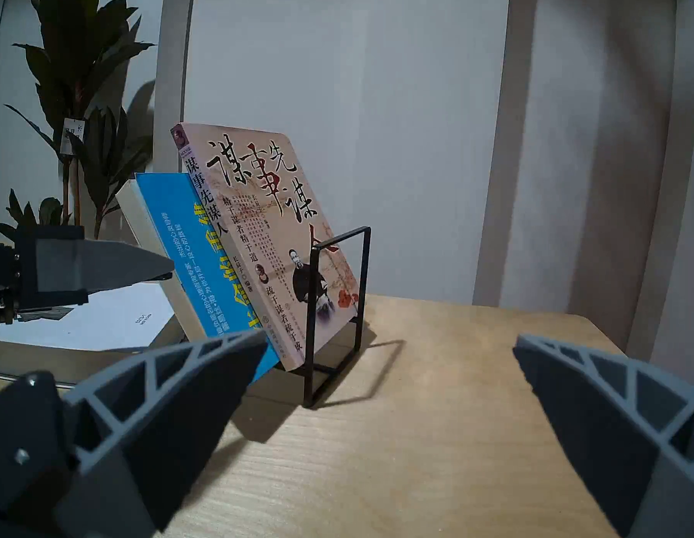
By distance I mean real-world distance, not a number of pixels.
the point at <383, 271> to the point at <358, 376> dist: 108 centimeters
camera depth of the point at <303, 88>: 146 centimeters
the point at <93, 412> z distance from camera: 7 centimeters
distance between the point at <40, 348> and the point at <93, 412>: 32 centimeters
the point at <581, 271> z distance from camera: 149 centimeters
